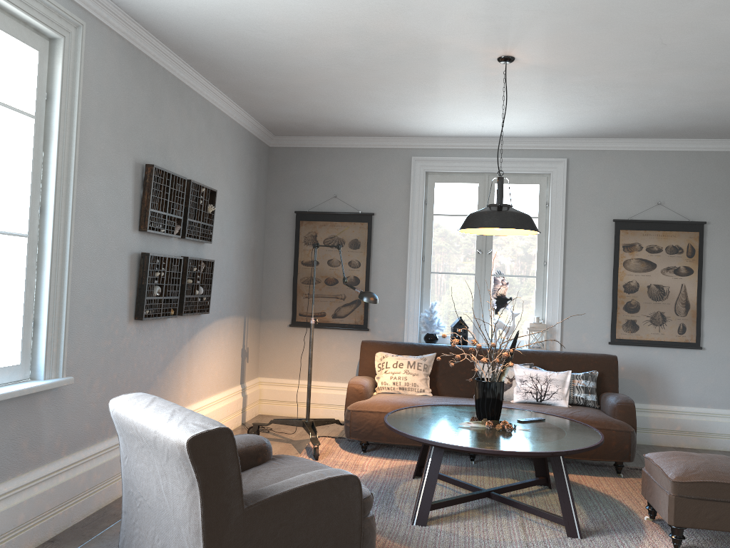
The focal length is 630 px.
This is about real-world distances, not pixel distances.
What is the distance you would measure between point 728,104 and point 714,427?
2791mm

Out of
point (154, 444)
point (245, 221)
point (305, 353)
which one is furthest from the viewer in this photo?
point (305, 353)

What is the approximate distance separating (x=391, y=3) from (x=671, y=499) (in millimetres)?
2897

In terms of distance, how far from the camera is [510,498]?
3.72 meters

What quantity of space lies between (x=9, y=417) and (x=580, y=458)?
3598mm

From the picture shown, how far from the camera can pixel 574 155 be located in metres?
5.86

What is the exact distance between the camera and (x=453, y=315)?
19.8 feet

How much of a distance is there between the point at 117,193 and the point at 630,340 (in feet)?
14.7

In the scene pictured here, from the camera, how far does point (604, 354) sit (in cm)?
525

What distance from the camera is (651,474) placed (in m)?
3.51

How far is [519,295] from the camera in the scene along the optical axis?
5942 millimetres

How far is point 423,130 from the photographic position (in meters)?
5.77

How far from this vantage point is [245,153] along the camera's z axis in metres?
5.66

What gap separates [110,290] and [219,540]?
1912mm

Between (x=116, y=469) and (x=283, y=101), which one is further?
(x=283, y=101)

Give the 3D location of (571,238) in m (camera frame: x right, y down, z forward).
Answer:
(1.91, -0.29, 5.84)

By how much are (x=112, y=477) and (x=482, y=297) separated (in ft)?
11.8

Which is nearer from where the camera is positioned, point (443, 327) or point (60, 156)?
point (60, 156)

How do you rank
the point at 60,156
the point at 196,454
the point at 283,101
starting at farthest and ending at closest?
the point at 283,101, the point at 60,156, the point at 196,454

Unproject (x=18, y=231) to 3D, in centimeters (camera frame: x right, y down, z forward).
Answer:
(-168, -19, 307)

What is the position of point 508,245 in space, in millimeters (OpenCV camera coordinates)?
(1357, -227, 5973)

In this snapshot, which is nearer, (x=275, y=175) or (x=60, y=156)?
(x=60, y=156)

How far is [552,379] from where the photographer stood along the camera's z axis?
494 centimetres
